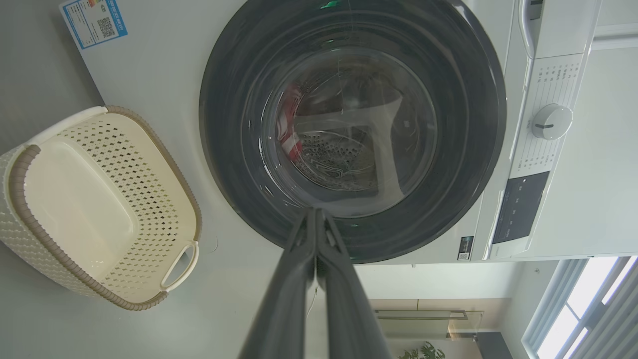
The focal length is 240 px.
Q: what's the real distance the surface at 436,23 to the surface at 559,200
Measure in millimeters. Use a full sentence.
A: Taking depth into account, the surface at 436,23 and the surface at 559,200 are 376 mm apart.
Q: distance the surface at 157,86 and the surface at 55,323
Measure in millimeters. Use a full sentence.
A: The distance from the surface at 157,86 to the surface at 55,323 is 400 mm.
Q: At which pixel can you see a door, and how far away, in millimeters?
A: 224,149, 379 mm
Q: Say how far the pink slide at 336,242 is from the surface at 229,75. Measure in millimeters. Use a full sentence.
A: This image doesn't seem to have a pink slide in it.
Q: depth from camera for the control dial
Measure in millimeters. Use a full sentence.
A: The depth at the control dial is 325 mm.
